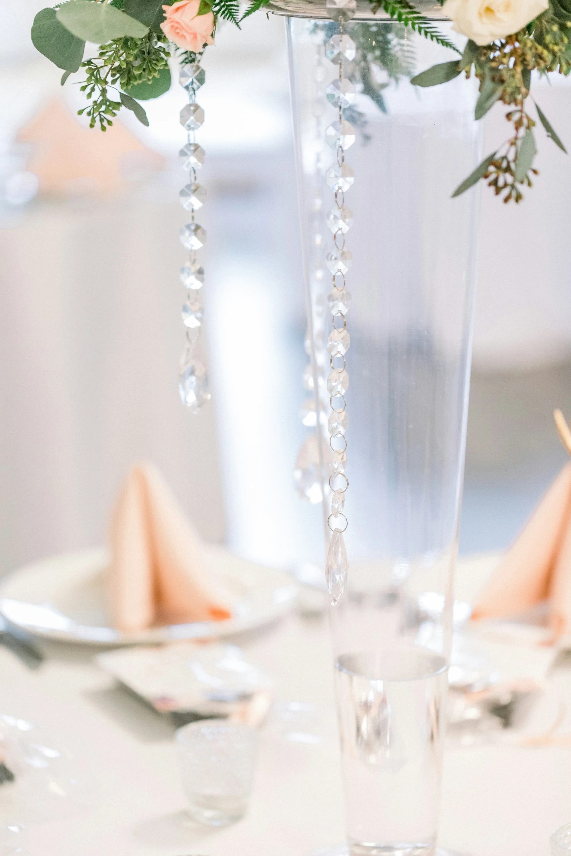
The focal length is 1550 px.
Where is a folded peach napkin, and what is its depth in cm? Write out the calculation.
Position in the image: (157, 559)
Endpoints: (133, 468), (174, 622)
Apparent span = √((174 - 133)² + (622 - 468)²) = 159 px
True span ≈ 15.1 cm
Distance = focal length · true span / apparent span = 1550 · 15.1 / 159 = 147.2 cm
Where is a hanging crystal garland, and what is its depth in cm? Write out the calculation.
Position in the image: (314, 263)
Endpoints: (311, 499), (317, 27)
Apparent span = √((317 - 311)² + (499 - 27)²) = 472 px
True span ≈ 32.3 cm
Distance = focal length · true span / apparent span = 1550 · 32.3 / 472 = 106.1 cm
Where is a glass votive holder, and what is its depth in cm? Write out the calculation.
Position in the image: (217, 769)
Endpoints: (216, 719), (218, 825)
Apparent span = √((218 - 216)² + (825 - 719)²) = 106 px
True span ≈ 7.6 cm
Distance = focal length · true span / apparent span = 1550 · 7.6 / 106 = 111.1 cm
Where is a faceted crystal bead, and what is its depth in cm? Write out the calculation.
Position in the image: (336, 566)
Endpoints: (335, 605), (337, 531)
Apparent span = √((337 - 335)² + (605 - 531)²) = 74 px
True span ≈ 4.9 cm
Distance = focal length · true span / apparent span = 1550 · 4.9 / 74 = 102.6 cm
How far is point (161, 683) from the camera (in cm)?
127.3
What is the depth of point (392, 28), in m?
0.97
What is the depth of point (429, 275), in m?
1.01
